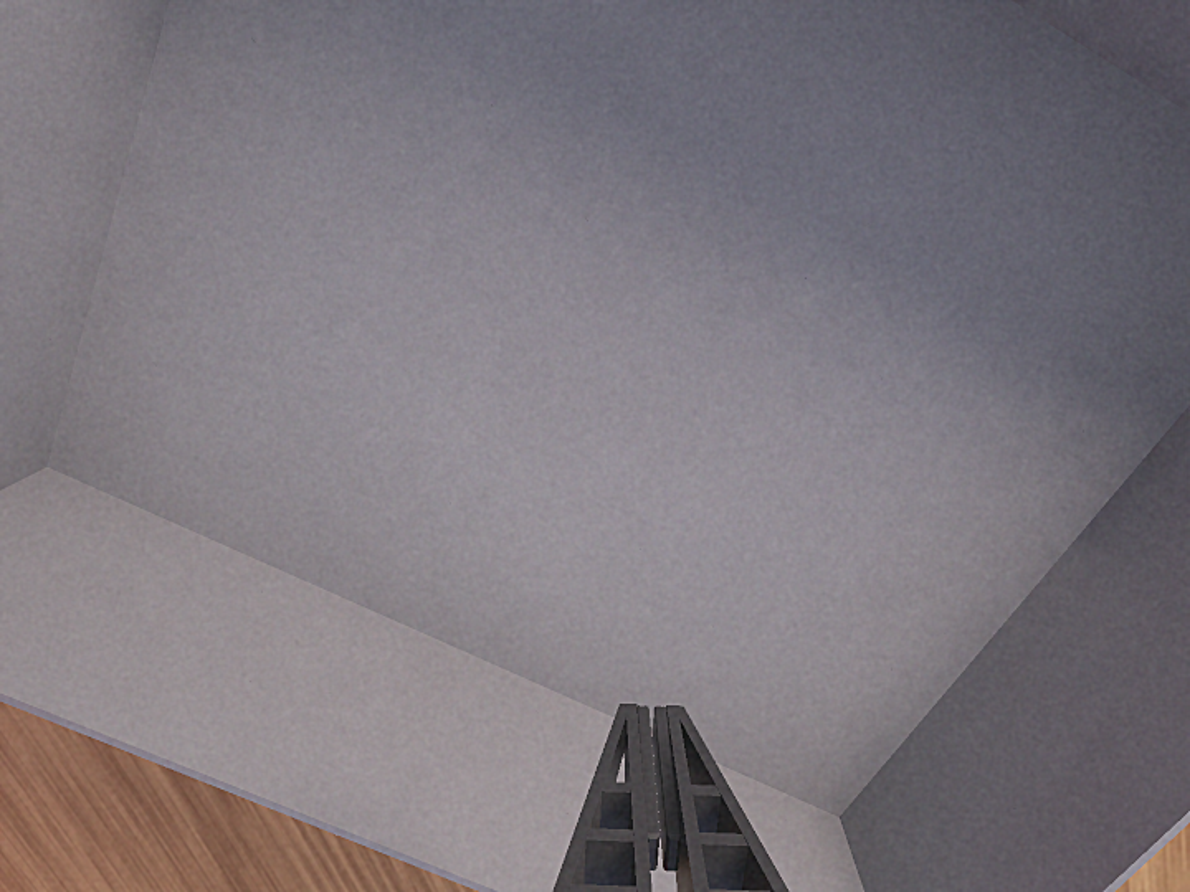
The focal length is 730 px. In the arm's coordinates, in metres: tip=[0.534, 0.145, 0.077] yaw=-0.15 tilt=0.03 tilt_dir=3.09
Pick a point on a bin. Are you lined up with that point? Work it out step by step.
Bin: pixel (612, 417)
Where the gripper would land: (635, 423)
Gap right in the image ≈ -0.007 m
Gap up in the image ≈ 0.001 m
Image right, in the arm's axes = (cos(yaw), sin(yaw)) = (cos(-0.15), sin(-0.15)) = (0.989, -0.149)
Image up, in the arm's axes = (-sin(yaw), cos(yaw)) = (0.149, 0.989)
Move = gap right · image right + gap up · image up = -0.007 · (0.989, -0.149) + 0.001 · (0.149, 0.989) = (-0.007, 0.002) m
New position = tip + move = (0.534, 0.145) + (-0.007, 0.002) = (0.527, 0.147) m
Length of the move = √((-0.007)² + 0.002²) = 0.007 m
Lined up (within 0.02 m)? 0.007 < 0.02, so yes
